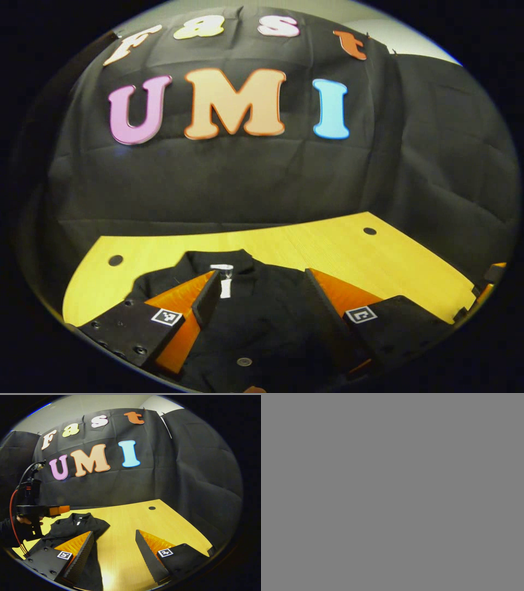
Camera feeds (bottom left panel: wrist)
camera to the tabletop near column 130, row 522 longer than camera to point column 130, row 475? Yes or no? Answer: No.
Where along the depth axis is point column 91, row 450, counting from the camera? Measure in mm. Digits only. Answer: 708
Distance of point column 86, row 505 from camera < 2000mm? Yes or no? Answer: Yes.
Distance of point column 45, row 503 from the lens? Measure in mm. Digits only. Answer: 787
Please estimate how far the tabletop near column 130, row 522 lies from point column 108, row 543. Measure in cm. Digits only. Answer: 18.9
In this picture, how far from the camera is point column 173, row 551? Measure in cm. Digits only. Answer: 6.9
